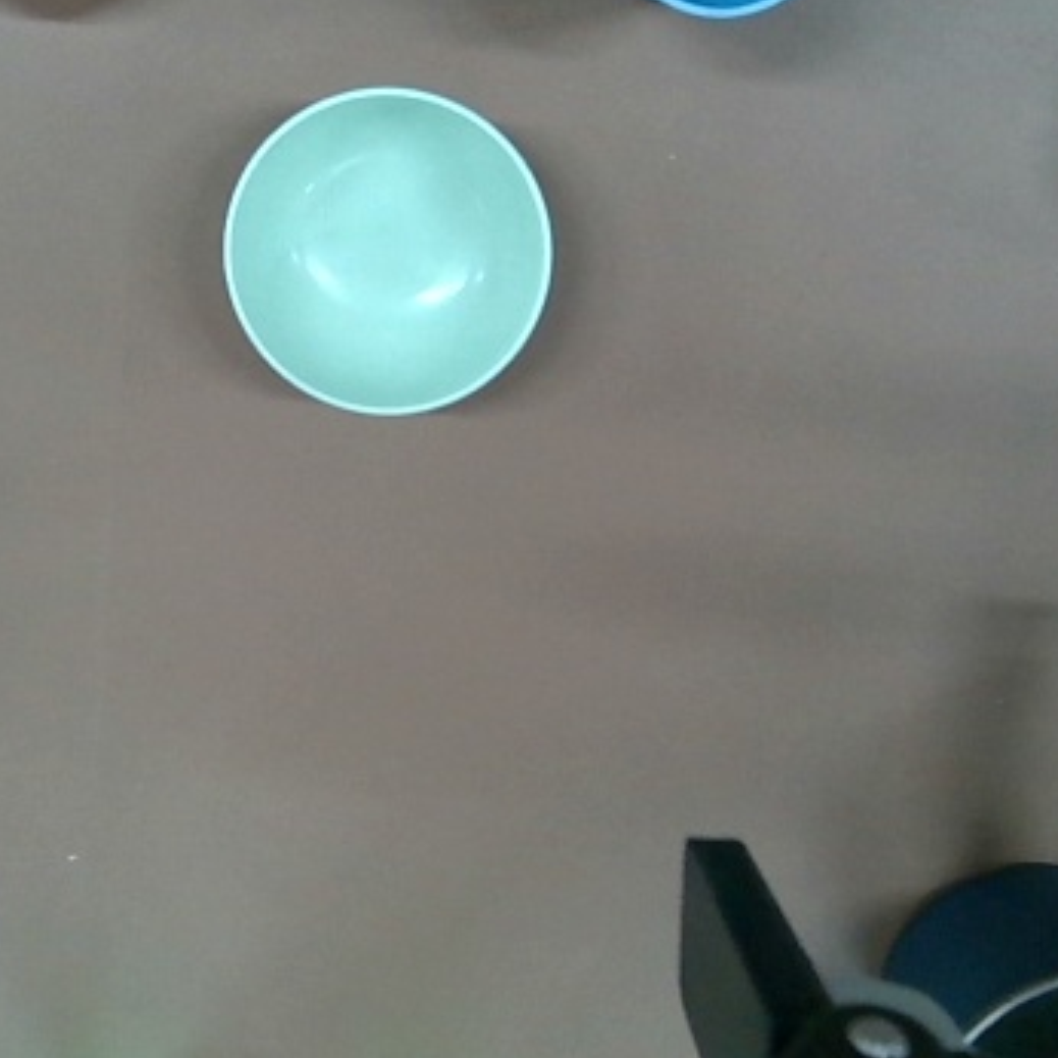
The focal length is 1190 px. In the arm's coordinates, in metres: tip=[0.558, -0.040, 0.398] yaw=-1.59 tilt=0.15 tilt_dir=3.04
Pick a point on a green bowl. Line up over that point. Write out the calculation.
Green bowl: at (386, 221)
Spot straight below the gripper: (400, 337)
Offset right in the image ~ -0.006 m
Offset up in the image ~ 0.050 m
Image right, in the arm's axes = (cos(yaw), sin(yaw)) = (cos(-1.59), sin(-1.59)) = (-0.019, -1.000)
Image up, in the arm's axes = (-sin(yaw), cos(yaw)) = (1.000, -0.019)
Move = offset right * image right + offset up * image up = -0.006 * (-0.019, -1.000) + 0.050 * (1.000, -0.019) = (0.050, 0.005) m
Target = tip + move = (0.558, -0.040) + (0.050, 0.005) = (0.608, -0.035) m
Length of the move = sqrt(0.050**2 + 0.005**2) = 0.050 m
Lined up to begin with (within 0.02 m)? 0.050 >= 0.02, so no
